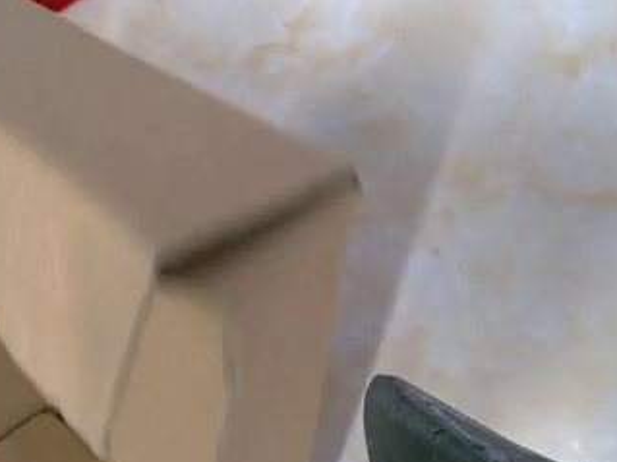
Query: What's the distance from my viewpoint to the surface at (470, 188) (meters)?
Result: 0.37 m
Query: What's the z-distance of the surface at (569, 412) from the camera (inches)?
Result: 13 in
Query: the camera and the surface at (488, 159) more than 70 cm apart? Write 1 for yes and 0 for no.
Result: 0
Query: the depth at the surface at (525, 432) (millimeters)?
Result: 343 mm
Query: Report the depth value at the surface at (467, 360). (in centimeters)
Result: 36 cm
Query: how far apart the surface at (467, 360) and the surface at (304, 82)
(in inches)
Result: 6 in
